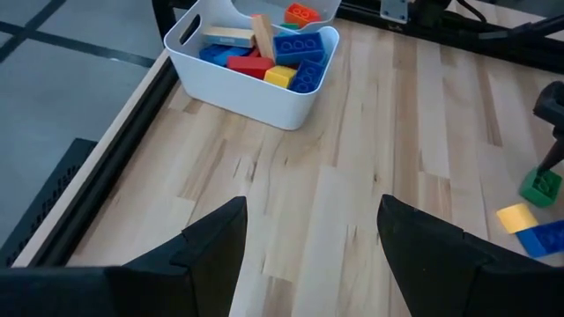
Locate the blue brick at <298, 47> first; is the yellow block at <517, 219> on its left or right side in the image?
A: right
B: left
A
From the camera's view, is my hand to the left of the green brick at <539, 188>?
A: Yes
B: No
A
